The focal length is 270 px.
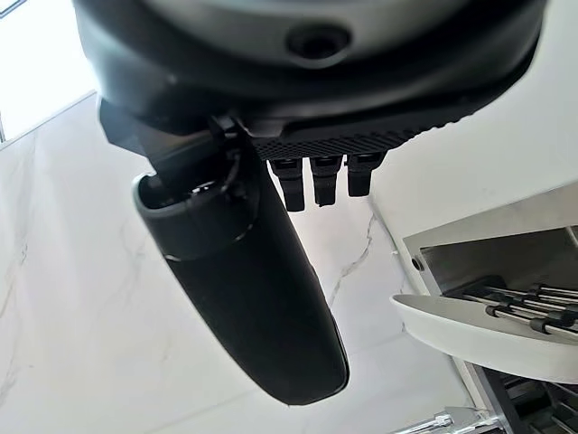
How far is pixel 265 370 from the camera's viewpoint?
0.066m

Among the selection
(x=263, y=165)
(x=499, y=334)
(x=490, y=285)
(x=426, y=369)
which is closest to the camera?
(x=263, y=165)

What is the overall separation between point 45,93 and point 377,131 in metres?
0.984

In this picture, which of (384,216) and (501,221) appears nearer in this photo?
(501,221)

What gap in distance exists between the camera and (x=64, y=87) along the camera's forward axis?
27.31 inches

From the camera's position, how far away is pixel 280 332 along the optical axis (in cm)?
6.1

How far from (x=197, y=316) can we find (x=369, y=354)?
1.228 feet

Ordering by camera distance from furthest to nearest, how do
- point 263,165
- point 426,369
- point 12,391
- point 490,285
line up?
point 12,391
point 426,369
point 490,285
point 263,165

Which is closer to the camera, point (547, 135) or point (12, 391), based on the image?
point (547, 135)

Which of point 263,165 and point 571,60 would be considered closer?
point 263,165

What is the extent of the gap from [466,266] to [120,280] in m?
0.703

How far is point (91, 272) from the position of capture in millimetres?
656

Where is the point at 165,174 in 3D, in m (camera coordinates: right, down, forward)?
(-0.024, -0.010, 0.052)

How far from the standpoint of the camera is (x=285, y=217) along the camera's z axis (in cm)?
6.1

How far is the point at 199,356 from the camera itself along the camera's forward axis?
0.589 m

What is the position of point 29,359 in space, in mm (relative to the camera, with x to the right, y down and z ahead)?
(-652, 333, 661)

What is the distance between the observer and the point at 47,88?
702 mm

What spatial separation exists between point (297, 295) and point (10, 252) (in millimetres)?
992

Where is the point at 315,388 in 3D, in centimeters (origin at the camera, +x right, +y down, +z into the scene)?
(0.6, 4.2, 7.0)

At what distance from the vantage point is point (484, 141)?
189 mm

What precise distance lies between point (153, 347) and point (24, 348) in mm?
369

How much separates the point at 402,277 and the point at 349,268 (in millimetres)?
105

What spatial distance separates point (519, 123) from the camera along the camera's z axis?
0.507 ft
